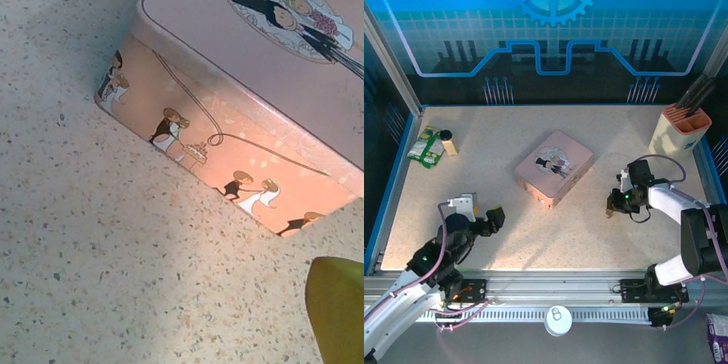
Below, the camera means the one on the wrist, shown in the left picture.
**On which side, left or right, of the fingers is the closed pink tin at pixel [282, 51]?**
Right.

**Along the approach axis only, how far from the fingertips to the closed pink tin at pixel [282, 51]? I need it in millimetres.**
193mm.

